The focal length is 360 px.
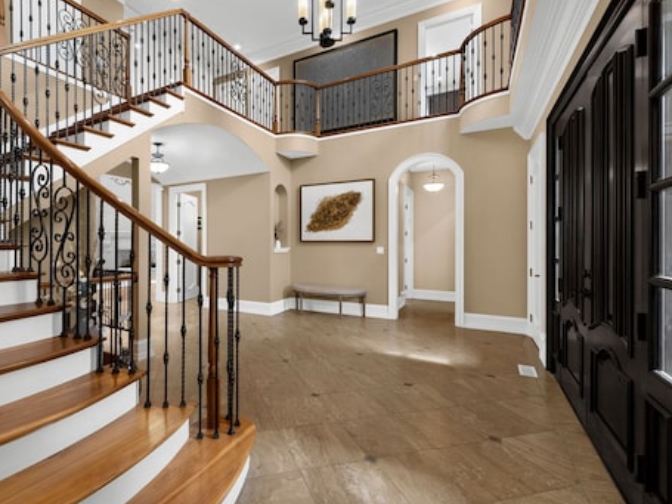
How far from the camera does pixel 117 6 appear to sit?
5627 mm

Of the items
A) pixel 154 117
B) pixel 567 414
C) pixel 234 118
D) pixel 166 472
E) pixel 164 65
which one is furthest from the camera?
pixel 164 65

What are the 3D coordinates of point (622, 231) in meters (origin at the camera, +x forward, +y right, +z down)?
(2.06, 1.43, -0.12)

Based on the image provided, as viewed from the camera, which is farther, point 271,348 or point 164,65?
point 164,65

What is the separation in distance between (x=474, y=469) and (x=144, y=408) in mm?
1907

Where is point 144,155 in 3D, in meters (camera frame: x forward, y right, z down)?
(3.65, -2.14, -1.07)

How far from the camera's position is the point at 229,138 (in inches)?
201

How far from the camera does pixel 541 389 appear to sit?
3.44 m

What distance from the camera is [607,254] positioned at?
2.29 meters

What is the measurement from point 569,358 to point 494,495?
1.64 m

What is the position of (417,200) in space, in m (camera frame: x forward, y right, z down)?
(8.38, 1.74, -1.19)

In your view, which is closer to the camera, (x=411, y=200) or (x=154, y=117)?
(x=154, y=117)

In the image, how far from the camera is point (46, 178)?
8.78 feet

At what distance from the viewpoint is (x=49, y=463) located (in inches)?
53.0

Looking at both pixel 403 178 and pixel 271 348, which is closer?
pixel 271 348

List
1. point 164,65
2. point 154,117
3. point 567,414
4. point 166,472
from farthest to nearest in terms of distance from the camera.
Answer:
point 164,65 → point 154,117 → point 567,414 → point 166,472

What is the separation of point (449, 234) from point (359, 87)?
3.65 meters

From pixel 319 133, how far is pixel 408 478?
556 cm

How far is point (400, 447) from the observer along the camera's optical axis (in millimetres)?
2385

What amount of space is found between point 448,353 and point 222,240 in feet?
14.5

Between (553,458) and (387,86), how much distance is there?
642 cm

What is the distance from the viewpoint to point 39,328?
5.93 feet

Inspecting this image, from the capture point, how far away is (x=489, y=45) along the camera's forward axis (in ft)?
20.6
